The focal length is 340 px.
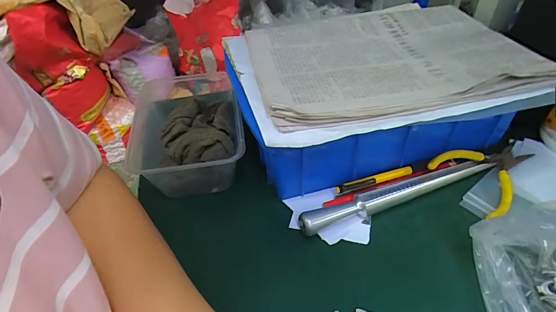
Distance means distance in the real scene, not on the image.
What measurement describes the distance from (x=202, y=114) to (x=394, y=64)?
212 millimetres

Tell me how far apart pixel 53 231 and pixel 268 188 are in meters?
0.215

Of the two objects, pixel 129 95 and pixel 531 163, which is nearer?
pixel 531 163

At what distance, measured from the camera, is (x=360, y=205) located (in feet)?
1.052

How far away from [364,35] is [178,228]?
0.298 meters

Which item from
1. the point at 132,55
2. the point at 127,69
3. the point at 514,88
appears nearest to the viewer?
the point at 514,88

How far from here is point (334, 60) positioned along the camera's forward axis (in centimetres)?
35.9

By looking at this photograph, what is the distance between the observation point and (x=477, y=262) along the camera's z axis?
26.5 centimetres

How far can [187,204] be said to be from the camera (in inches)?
14.13

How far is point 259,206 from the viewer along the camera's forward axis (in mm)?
349

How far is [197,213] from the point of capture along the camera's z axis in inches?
13.84

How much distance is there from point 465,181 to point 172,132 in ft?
1.030

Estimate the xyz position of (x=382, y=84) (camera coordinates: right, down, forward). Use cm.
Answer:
(9.8, -6.7, 31.8)

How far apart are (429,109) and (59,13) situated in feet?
5.596

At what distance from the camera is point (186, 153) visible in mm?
333

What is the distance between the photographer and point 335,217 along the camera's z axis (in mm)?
314

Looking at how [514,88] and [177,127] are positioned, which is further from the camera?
[177,127]

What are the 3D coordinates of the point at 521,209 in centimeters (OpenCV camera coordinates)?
(23.0, 5.1, 31.9)

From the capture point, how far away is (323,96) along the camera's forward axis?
0.310 metres

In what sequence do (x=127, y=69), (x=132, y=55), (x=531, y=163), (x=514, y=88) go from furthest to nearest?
(x=132, y=55) → (x=127, y=69) → (x=531, y=163) → (x=514, y=88)

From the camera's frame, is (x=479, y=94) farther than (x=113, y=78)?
No

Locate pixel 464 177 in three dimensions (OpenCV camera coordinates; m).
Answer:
(0.195, 0.023, 0.354)
